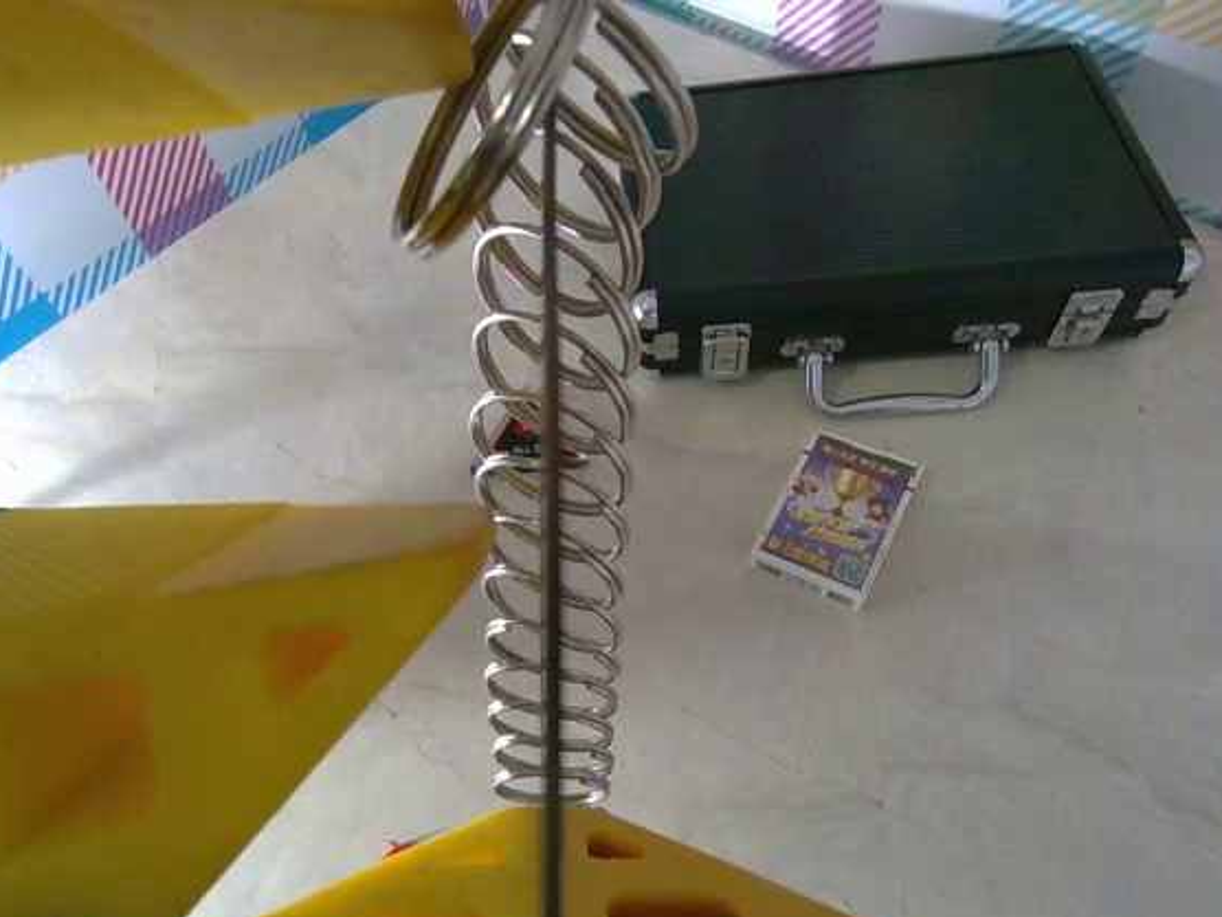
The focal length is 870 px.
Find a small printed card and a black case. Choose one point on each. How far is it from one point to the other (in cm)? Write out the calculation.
Small printed card: pixel (840, 506), depth ≈ 45.0 cm
Black case: pixel (948, 203), depth ≈ 48.4 cm
Offset across the image ≈ 18.8 cm
Depth offset = 48.4 - 45.0 = 3.4 cm
Distance = sqrt(offset across the image^2 + depth offset^2) = sqrt(18.8^2 + 3.4^2) = 19.1 cm
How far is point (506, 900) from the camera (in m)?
0.070
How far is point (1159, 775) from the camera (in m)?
0.380
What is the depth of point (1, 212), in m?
0.627
